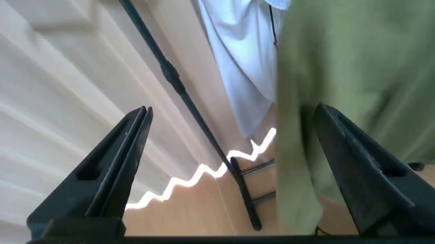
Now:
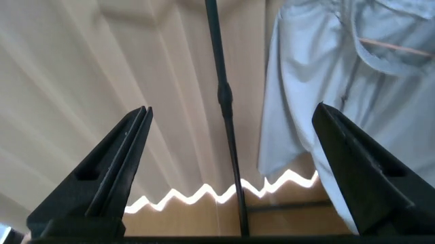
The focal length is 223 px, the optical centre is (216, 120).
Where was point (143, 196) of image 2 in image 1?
[148, 192]
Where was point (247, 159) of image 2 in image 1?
[226, 128]
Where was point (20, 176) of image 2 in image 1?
[25, 205]
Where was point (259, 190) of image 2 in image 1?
[250, 154]
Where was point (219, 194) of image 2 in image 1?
[215, 170]
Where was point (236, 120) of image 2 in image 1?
[202, 94]
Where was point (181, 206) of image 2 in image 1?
[184, 190]
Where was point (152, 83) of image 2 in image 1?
[110, 82]
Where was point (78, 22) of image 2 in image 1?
[18, 44]
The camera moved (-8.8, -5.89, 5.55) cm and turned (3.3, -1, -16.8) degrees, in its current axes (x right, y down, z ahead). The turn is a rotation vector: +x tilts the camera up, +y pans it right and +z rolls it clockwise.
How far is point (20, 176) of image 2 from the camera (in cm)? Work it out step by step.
Match in image 1: (25, 205)
Lens distortion: small
With the camera's turn undone = (25, 205) rotated by (-3.3, 1, 16.8) degrees = (10, 159)
Shift in y = 159 - 176 = -17 px
Pixels from centre = 159 - 120 = 39 px
Depth = (focal length * move down - pixels from centre * move ahead) / shift = (223 * (-5.89) - 39 * 5.55) / (-17) = (-1313.47 - 216.45) / (-17) = -1529.92 / (-17) = 90.0 cm
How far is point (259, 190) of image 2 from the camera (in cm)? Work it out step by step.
Match in image 1: (250, 154)
Lens distortion: small
With the camera's turn undone = (250, 154) rotated by (-3.3, 1, 16.8) degrees = (241, 176)
Shift in x = 241 - 259 = -18 px
Pixels from centre = 241 - 216 = 25 px
Depth = (focal length * move right - pixels from centre * move ahead) / shift = (223 * (-8.8) - 25 * 5.55) / (-18) = (-1962.4 - 138.75) / (-18) = -2101.15 / (-18) = 116.7 cm
